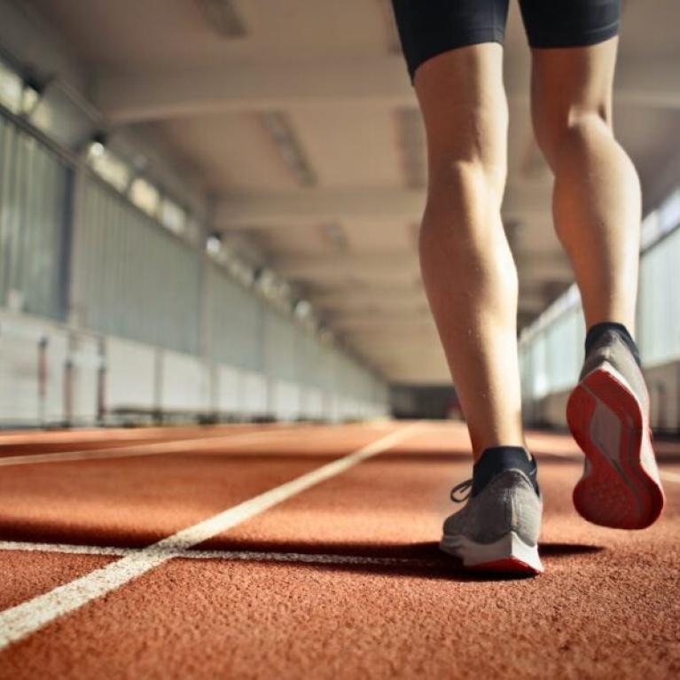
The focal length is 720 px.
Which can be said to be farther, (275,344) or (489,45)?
(275,344)

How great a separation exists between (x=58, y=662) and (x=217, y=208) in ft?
56.1

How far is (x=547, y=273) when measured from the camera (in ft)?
70.8

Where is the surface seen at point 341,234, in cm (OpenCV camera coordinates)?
(5, -291, 1995)

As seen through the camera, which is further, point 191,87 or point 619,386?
point 191,87

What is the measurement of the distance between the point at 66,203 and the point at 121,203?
1.95 metres

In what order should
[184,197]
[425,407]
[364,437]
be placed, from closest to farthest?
[364,437], [184,197], [425,407]

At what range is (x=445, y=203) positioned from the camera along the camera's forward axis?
1288mm

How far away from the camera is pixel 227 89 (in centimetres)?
1070

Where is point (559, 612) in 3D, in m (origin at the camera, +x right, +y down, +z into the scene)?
(0.26, 0.33, 0.87)

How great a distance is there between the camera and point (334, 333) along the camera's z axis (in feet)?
123

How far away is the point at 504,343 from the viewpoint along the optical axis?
3.99ft

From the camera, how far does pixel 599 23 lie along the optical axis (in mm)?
1405

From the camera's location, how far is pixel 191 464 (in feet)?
11.8

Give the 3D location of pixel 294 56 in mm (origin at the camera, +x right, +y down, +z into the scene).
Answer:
(-658, -4130, 10523)

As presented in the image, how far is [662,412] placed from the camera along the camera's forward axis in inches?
582

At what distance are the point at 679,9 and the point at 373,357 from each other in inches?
1543

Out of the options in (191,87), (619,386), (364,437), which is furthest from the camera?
(191,87)

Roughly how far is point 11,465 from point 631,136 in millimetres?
13240

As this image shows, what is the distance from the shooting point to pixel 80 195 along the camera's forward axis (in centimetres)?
1141

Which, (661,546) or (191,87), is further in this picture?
(191,87)

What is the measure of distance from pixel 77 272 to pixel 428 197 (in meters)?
10.7

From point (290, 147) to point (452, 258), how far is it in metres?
13.5
